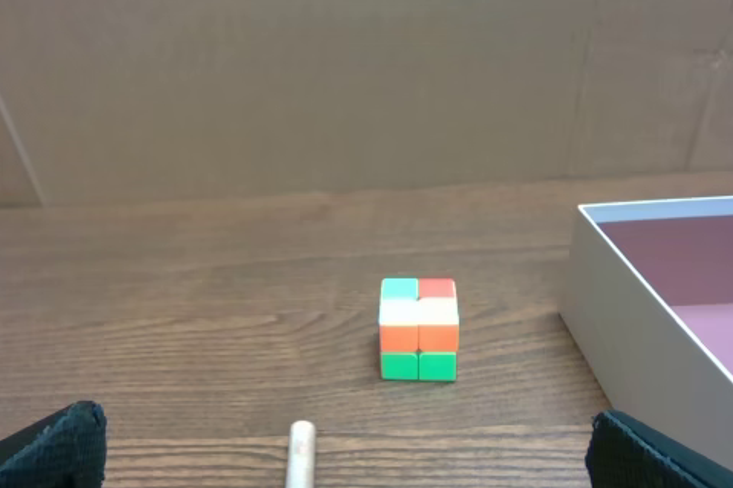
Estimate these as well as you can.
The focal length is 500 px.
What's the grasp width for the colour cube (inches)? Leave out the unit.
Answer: 1.9
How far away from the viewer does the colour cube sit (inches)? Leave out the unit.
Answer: 12.6
